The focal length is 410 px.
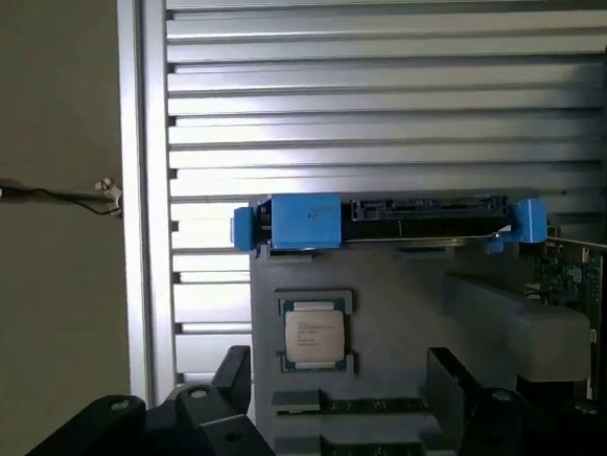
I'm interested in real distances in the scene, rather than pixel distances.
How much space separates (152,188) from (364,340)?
0.642ft

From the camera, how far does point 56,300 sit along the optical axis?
3.708ft

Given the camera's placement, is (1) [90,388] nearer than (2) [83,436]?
No

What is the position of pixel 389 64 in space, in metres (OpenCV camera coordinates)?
(0.064, -0.122, 0.307)

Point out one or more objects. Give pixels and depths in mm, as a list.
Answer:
- grey holder (410, 295): 301 mm
- tall grey post (514, 322): 175 mm
- memory sticks (374, 404): 301 mm
- circuit card (573, 275): 239 mm
- hard drive (390, 220): 155 mm
- cpu (314, 333): 288 mm

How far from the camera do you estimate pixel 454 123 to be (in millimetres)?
306

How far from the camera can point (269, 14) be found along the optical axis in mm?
308

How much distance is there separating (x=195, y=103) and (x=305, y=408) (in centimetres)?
23.5

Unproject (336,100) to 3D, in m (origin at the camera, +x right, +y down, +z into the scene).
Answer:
(0.025, -0.095, 0.308)

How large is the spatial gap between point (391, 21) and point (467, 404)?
28.5cm

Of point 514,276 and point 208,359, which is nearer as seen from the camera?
point 514,276

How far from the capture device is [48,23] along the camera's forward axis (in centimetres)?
111.8

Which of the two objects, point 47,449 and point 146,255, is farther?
point 146,255

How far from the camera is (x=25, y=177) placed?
1132 millimetres

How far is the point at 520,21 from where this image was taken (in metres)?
0.303

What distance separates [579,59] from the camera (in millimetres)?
302

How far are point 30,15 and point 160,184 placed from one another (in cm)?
116.4

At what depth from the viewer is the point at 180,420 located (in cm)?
9.3
